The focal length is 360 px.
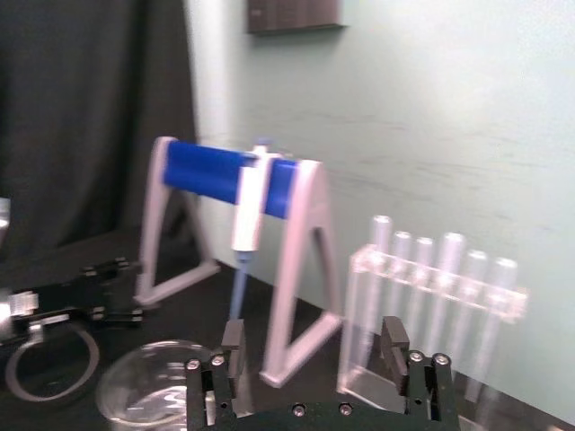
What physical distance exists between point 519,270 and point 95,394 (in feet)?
2.384

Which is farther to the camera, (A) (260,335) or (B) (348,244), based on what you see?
(B) (348,244)

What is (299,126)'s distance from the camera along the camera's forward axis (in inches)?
35.08

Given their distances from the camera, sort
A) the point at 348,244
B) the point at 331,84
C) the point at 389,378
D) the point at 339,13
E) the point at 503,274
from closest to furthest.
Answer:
the point at 503,274, the point at 389,378, the point at 339,13, the point at 331,84, the point at 348,244

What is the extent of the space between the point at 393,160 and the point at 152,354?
611mm

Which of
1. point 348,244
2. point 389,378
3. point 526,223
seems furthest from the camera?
point 348,244

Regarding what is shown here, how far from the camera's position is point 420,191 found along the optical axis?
29.38 inches

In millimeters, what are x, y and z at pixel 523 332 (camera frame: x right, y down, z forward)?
(468, 231, 694)

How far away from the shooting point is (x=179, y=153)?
21.27 inches

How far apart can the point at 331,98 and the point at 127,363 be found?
2.236 ft

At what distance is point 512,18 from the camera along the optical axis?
0.560 meters

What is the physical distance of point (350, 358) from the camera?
0.432m

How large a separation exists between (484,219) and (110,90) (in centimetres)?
83.7

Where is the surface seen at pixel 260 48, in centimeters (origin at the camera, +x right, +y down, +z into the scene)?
(-6.8, -42.7, 89.4)

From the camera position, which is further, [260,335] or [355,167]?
[355,167]

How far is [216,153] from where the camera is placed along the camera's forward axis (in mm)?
493

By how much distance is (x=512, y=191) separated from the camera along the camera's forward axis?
0.632 m

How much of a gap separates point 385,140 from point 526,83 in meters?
0.265

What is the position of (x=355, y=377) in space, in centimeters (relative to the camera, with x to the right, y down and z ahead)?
(8.8, 20.7, 45.1)

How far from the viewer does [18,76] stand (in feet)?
2.299

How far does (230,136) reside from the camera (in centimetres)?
106.8

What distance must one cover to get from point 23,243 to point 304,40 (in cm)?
79.1

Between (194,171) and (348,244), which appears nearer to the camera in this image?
(194,171)
